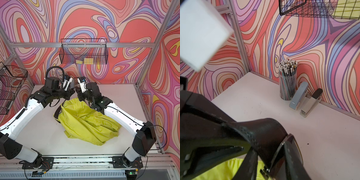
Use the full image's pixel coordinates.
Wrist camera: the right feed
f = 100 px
Prompt: Give the straight-line distance between the white stapler at pixel (312, 102) and the tool tip. Report lengths in cm.
Response: 42.3 centimetres

Prompt: Give the straight-line distance between the pale blue stapler at pixel (299, 95) and the tool tip. Report lengths in cm.
Response: 42.2 centimetres

